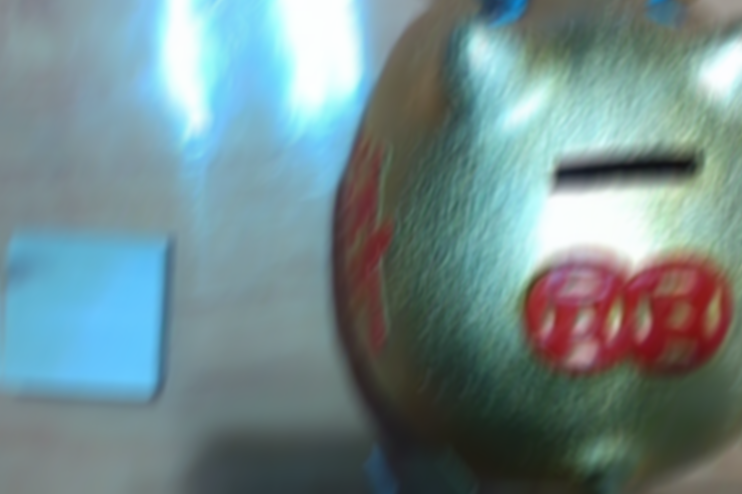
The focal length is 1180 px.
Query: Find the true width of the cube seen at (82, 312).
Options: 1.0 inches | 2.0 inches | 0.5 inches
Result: 2.0 inches
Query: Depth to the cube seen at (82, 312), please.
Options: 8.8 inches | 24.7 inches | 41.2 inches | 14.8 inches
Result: 14.8 inches
